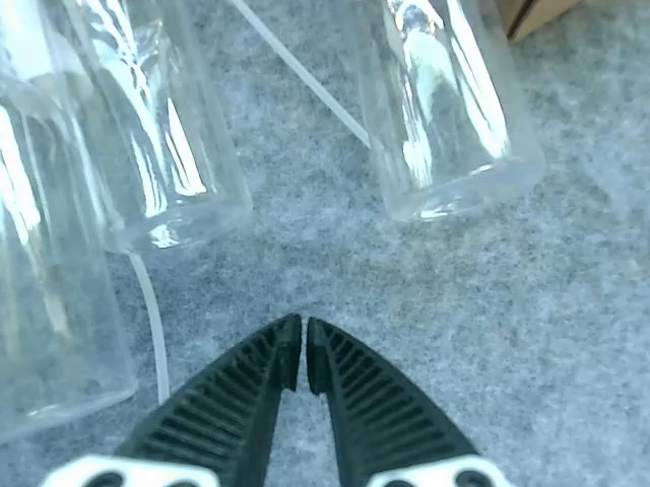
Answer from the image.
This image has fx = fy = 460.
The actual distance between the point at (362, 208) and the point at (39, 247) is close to 0.102 meters.
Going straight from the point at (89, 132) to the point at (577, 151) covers 0.155 meters.
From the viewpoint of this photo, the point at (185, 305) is 0.141 meters away.
